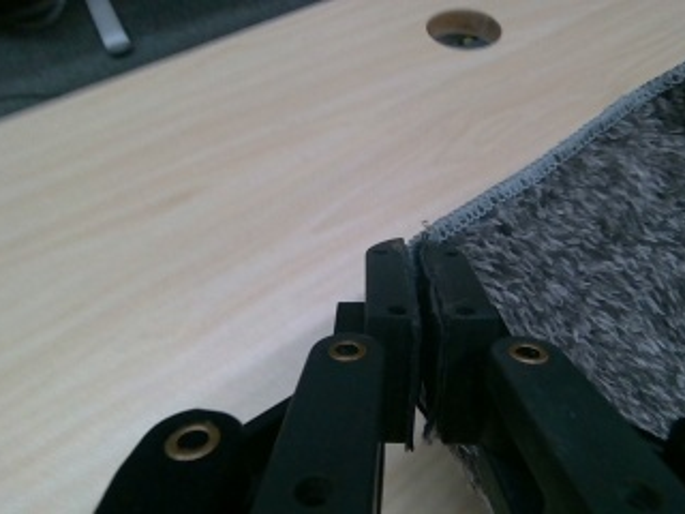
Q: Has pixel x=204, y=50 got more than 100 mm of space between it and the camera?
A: yes
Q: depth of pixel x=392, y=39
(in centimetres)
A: About 31 cm from the camera.
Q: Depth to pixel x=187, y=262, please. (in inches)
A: It's roughly 8 in from the lens.
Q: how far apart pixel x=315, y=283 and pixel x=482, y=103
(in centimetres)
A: Around 15 cm.
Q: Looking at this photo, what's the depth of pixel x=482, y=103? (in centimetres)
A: Its depth is about 26 cm.
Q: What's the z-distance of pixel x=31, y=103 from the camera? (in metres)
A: I'd estimate 1.36 m.
